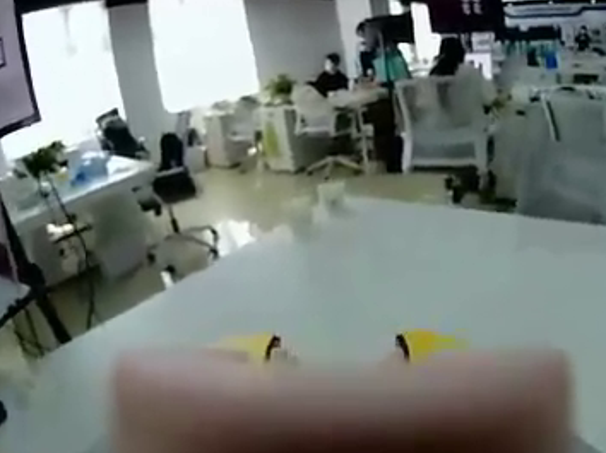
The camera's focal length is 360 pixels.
[INFO] nearest to cam (point 269,58|point 211,335): Point 211,335.
[INFO] estimated depth of point 211,74: 498 cm.
[INFO] larger camera distance point 190,5 or point 101,250: Point 190,5.
[INFO] proximity winner point 269,94 vs point 557,200: Point 557,200.
[INFO] true distance point 190,5 to point 211,335: 535 cm.
[INFO] true distance point 101,250 to point 269,58: 430 cm.
[INFO] direct distance point 269,94–point 557,200: 384 cm.
